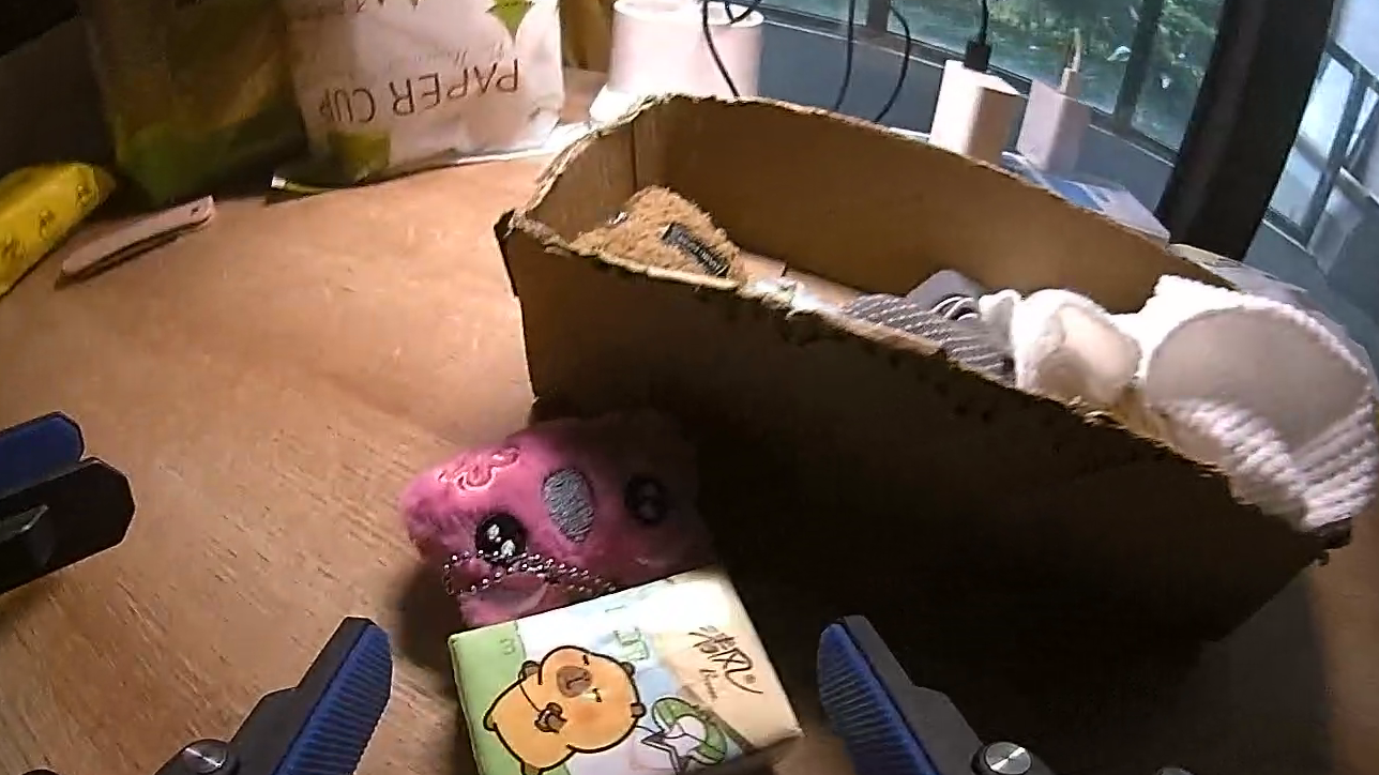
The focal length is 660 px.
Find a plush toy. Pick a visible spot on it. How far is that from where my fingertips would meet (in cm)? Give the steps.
Where the fingertips would meet: pixel (608, 625), depth ≈ 12.9 cm
Plush toy: pixel (574, 510), depth ≈ 15.2 cm
Ahead = object depth - fingertip depth = 15.2 - 12.9 = 2.3 cm
Right of the fingertips ≈ -0.8 cm
Down from the fingertips ≈ -2.1 cm
Total distance = √(ahead² + right² + down²) = √(2.3² + (-0.8)² + (-2.1)²) = 3.2 cm
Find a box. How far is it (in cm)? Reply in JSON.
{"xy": [610, 703], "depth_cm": 12.2}
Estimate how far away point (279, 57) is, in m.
0.287
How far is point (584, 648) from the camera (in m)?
0.130
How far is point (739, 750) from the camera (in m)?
0.117
